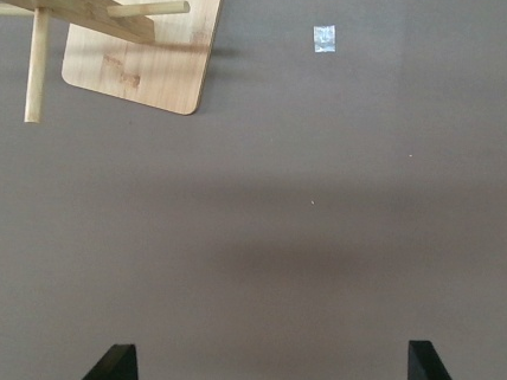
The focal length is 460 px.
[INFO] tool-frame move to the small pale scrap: Right: 3.1 cm / up: 20.0 cm / forward: 38.9 cm
